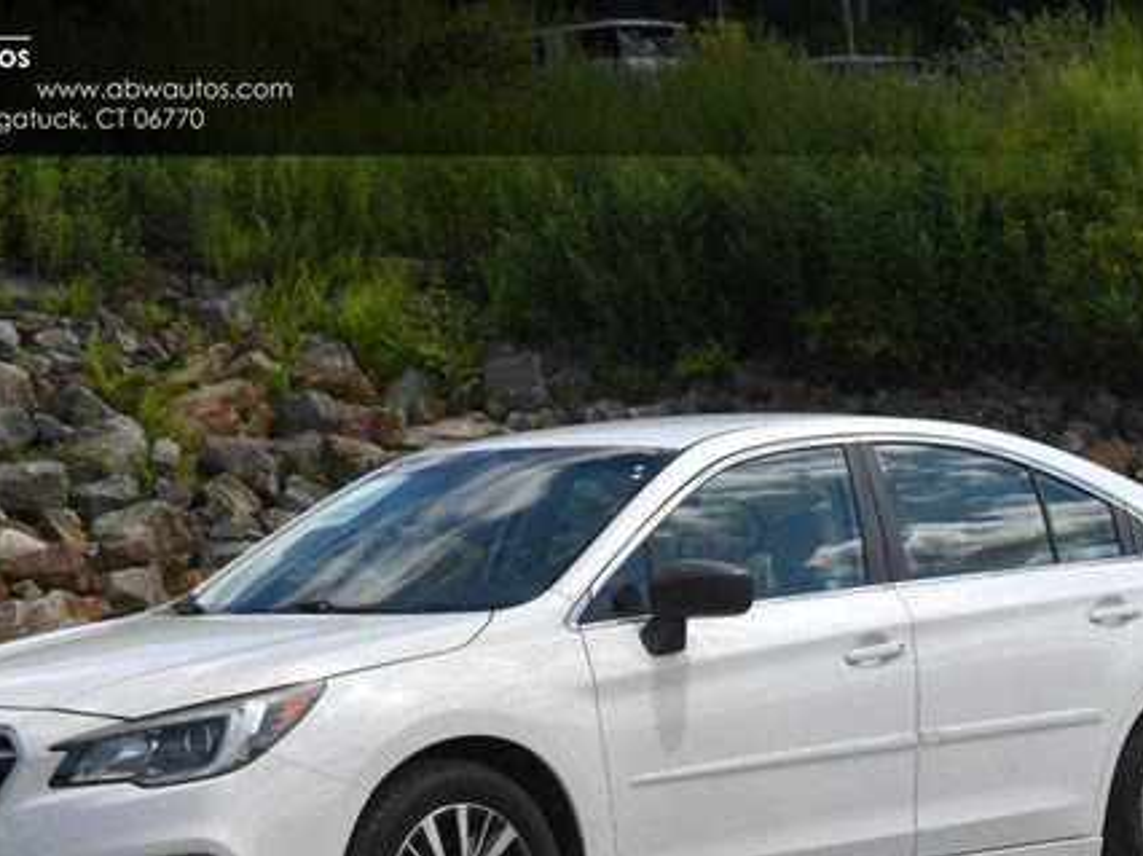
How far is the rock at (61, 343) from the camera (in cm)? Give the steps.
Opposite edges: (32, 340), (82, 343)
Real size ≈ 35.6 cm
Size in the image = sqrt((82 - 32)^2 + (343 - 340)^2) = 50 px
Focal length ≈ 3060 px
Depth = focal length * real size / size in the image = 3060 * 35.6 / 50 = 2178.7 cm
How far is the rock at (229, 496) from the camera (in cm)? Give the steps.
Opposite edges: (201, 489), (264, 506)
Real size ≈ 43.5 cm
Size in the image = sqrt((264 - 201)^2 + (506 - 489)^2) = 65 px
Depth = focal length * real size / size in the image = 3060 * 43.5 / 65 = 2047.8 cm
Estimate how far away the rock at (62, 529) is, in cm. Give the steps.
Opposite edges: (41, 512), (91, 547)
Real size ≈ 39.3 cm
Size in the image = sqrt((91 - 41)^2 + (547 - 512)^2) = 61 px
Depth = focal length * real size / size in the image = 3060 * 39.3 / 61 = 1971.4 cm
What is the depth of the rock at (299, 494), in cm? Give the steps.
Opposite edges: (287, 476), (329, 494)
Real size ≈ 31.2 cm
Size in the image = sqrt((329 - 287)^2 + (494 - 476)^2) = 46 px
Depth = focal length * real size / size in the image = 3060 * 31.2 / 46 = 2075.5 cm
